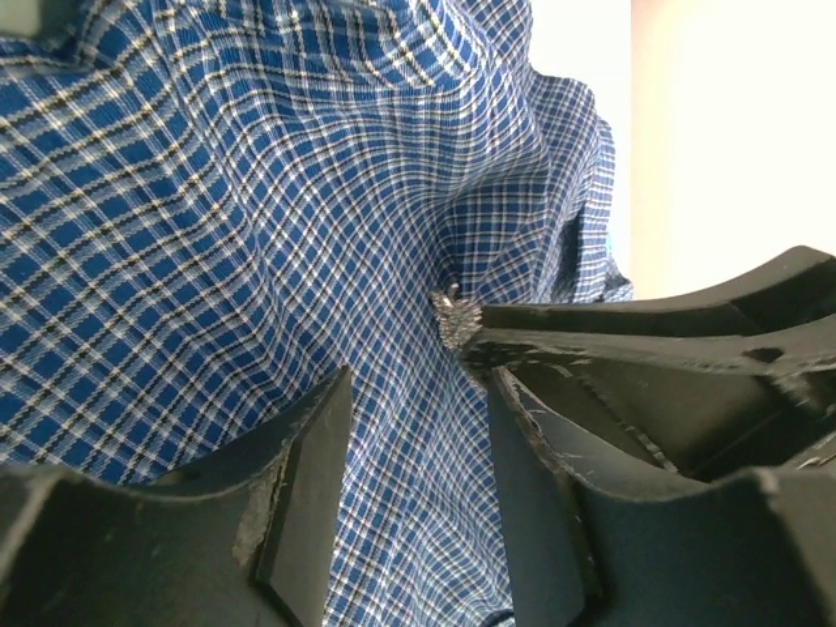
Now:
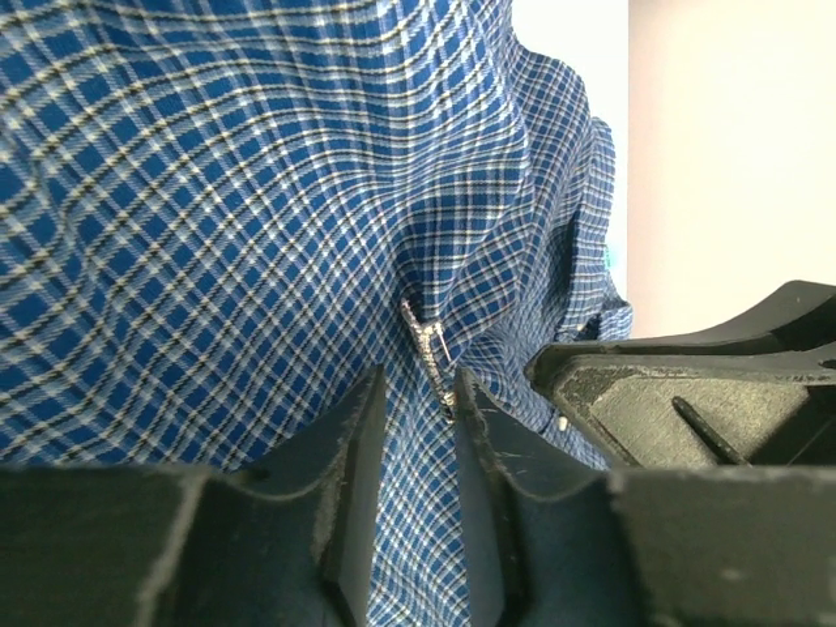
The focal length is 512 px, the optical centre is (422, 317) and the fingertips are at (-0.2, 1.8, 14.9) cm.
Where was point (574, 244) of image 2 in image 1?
[579, 237]
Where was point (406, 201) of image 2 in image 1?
[453, 206]
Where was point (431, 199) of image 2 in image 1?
[473, 205]
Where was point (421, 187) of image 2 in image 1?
[465, 194]
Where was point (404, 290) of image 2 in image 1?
[446, 279]
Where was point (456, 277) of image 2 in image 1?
[488, 269]
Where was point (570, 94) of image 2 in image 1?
[580, 108]
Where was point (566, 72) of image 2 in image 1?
[576, 88]
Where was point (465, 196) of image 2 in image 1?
[501, 205]
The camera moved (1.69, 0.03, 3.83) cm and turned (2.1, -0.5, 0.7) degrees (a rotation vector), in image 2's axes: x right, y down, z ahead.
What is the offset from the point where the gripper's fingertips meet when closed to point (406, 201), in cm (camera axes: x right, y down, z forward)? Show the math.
Match in image 1: (453, 206)
Lens distortion: small
With the camera's turn undone = (453, 206) rotated by (-2.1, 0.5, -0.7) degrees = (456, 225)
Shift in x = 456 − 406 = 50 px
Pixels from centre = 456 − 422 = 34 px
Depth = (focal length × move right − pixels from centre × move ahead) / shift = (512 × 1.69 − 34 × 3.83) / 50 = (865.28 − 130.22) / 50 = 735.06 / 50 = 14.7 cm
Right of the camera = (x − centre x) × depth / focal length = (406 − 422) × 14.7 / 512 = -0.5 cm
Down from the camera = (y − centre y) × depth / focal length = (201 − 317) × 14.7 / 512 = -3.3 cm
Offset = (right, down, depth) − fingertips = (-0.5, -3.3, 14.7) − (-0.2, 1.8, 14.9) = (-0.3, -5.1, -0.2) cm
Between the fingers? no
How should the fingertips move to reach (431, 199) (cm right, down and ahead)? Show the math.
Match in image 1: (473, 205)
Lens distortion: small
With the camera's turn undone = (473, 205) rotated by (-2.1, 0.5, -0.7) degrees = (476, 224)
Shift in x = 476 − 431 = 45 px
Pixels from centre = 476 − 422 = 54 px
Depth = (focal length × move right − pixels from centre × move ahead) / shift = (512 × 1.69 − 54 × 3.83) / 45 = (865.28 − 206.82) / 45 = 658.46 / 45 = 14.6 cm
Right of the camera = (x − centre x) × depth / focal length = (431 − 422) × 14.6 / 512 = 0.3 cm
Down from the camera = (y − centre y) × depth / focal length = (199 − 317) × 14.6 / 512 = -3.4 cm
Offset = (right, down, depth) − fingertips = (0.3, -3.4, 14.6) − (-0.2, 1.8, 14.9) = (0.5, -5.2, -0.3) cm
Between the fingers? no
